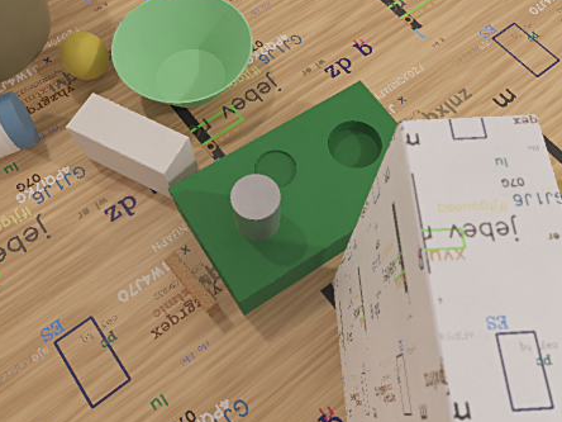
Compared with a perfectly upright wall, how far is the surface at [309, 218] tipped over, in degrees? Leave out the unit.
90
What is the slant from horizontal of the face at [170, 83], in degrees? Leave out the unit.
0
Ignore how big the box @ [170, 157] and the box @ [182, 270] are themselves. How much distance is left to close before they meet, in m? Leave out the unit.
0.055
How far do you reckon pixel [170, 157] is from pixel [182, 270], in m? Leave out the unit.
0.088
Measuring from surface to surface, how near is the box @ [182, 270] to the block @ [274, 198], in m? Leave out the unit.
0.012
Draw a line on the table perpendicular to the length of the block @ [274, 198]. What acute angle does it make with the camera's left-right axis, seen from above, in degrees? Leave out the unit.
56
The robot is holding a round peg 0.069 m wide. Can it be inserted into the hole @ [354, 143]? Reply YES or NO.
NO
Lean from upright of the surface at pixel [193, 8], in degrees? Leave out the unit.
30
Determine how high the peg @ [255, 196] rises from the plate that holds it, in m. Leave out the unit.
0.044
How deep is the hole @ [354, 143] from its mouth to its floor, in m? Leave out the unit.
0.014
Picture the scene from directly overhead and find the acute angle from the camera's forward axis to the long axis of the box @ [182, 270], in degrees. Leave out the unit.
43
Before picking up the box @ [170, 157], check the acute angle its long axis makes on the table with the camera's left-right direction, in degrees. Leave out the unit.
27
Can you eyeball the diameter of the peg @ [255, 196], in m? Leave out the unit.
0.033
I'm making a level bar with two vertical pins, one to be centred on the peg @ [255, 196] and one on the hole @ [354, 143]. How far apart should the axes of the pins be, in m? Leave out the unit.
0.101
